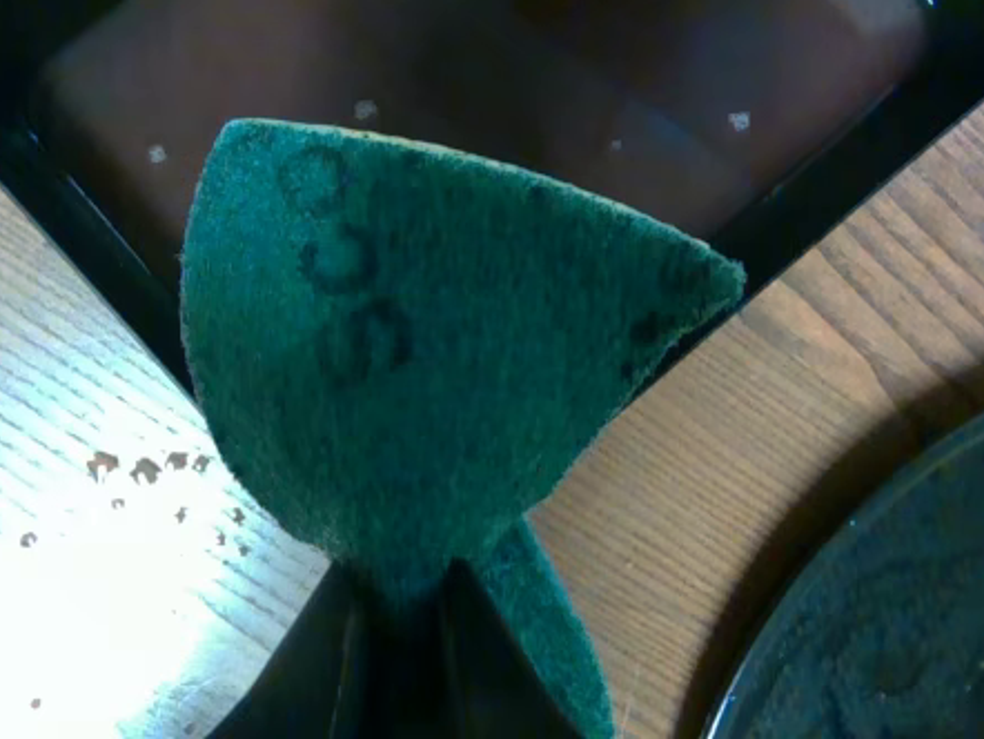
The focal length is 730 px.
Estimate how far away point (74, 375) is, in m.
0.222
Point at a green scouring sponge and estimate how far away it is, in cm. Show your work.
Location: (441, 306)
Endpoints: (368, 579), (492, 164)
Apparent size = √((492 − 368)² + (579 − 164)²) = 433 px
Physical size ≈ 4.7 cm
Distance from the camera = focal length × physical size / apparent size = 730 × 4.7 / 433 = 7.9 cm
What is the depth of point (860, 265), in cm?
25.2
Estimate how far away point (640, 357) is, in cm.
7.8
